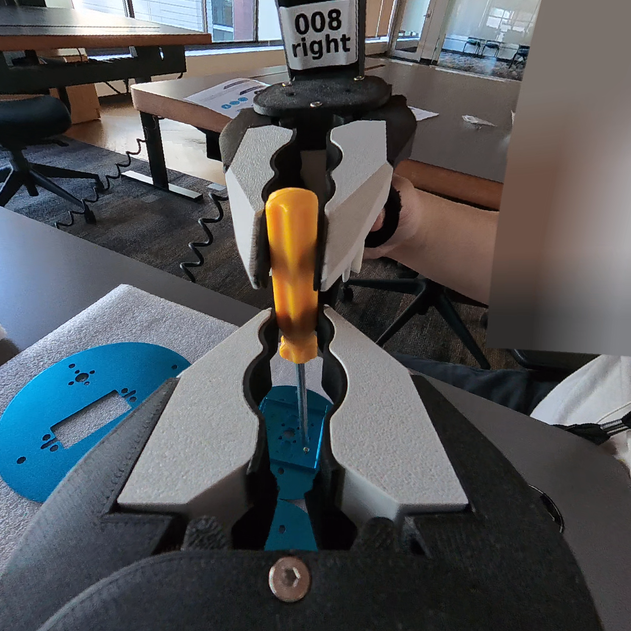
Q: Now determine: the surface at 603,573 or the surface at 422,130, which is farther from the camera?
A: surface at 422,130
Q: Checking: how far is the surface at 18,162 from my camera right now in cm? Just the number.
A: 153.0
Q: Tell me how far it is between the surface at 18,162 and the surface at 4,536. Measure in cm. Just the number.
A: 198.0
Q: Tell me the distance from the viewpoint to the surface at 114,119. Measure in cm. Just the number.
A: 299.1
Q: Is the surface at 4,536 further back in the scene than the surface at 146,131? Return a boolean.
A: false
